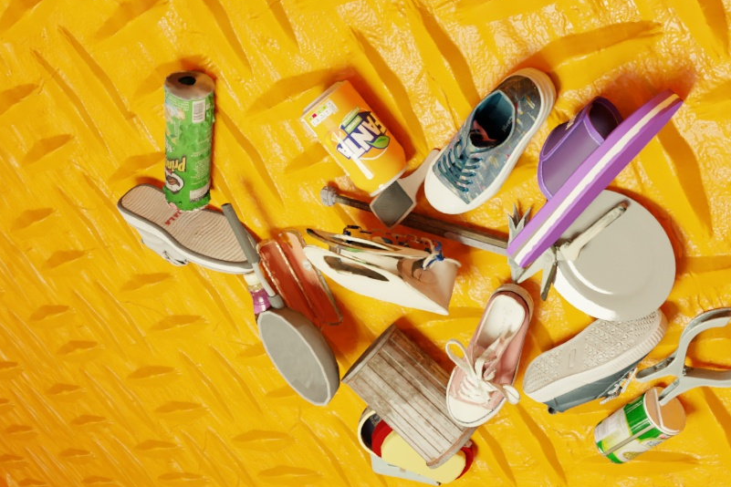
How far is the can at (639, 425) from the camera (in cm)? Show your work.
Edges: (598, 450), (681, 402)
True span across the line of sight ≈ 13.1 cm
Apparent span = sqrt((681 - 598)^2 + (450 - 402)^2) = 96 px
Focal length ≈ 840 px
Distance = focal length * true span / apparent span = 840 * 13.1 / 96 = 114.6 cm
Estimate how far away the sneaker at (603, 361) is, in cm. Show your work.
Edges: (534, 401), (666, 320)
True span across the line of sight ≈ 20.4 cm
Apparent span = sqrt((666 - 534)^2 + (401 - 320)^2) = 155 px
Distance = focal length * true span / apparent span = 840 * 20.4 / 155 = 110.6 cm
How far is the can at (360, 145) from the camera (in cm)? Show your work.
Edges: (319, 96), (391, 182)
True span across the line of sight ≈ 14.7 cm
Apparent span = sqrt((391 - 319)^2 + (182 - 96)^2) = 112 px
Distance = focal length * true span / apparent span = 840 * 14.7 / 112 = 110.2 cm
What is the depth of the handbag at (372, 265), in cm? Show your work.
Edges: (302, 248), (455, 281)
True span across the line of sight ≈ 21.0 cm
Apparent span = sqrt((455 - 302)^2 + (281 - 248)^2) = 157 px
Distance = focal length * true span / apparent span = 840 * 21.0 / 157 = 112.4 cm
